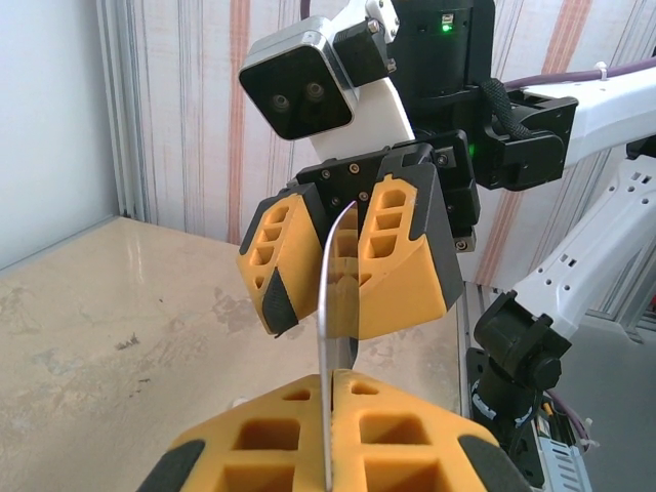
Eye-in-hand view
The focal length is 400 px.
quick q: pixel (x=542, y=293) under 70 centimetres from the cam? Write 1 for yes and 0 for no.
1
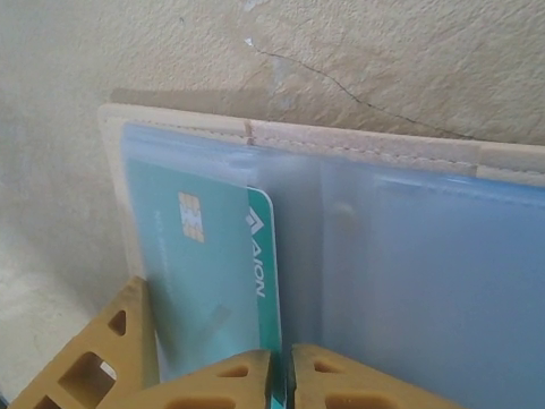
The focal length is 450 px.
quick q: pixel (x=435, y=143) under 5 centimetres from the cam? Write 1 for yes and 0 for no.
0
